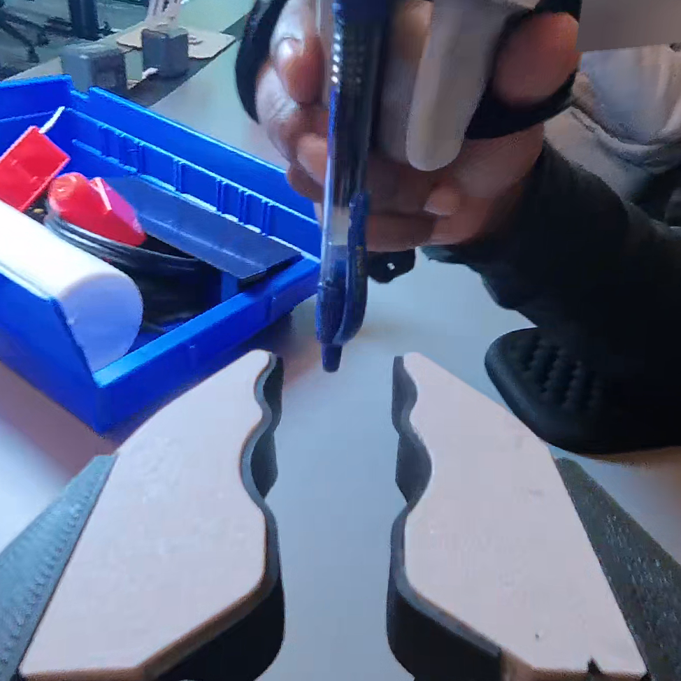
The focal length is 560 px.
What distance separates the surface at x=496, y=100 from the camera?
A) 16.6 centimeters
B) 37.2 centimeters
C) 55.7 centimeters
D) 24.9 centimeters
A
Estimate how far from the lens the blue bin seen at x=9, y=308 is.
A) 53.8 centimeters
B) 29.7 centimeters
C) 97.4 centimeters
B
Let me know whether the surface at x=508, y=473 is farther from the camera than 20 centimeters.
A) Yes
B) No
B
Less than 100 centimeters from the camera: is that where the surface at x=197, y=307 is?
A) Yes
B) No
A
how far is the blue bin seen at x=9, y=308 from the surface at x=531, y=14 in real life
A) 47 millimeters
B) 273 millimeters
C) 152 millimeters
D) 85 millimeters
B
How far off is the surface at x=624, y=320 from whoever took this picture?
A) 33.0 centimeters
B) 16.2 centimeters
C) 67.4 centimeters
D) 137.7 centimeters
A
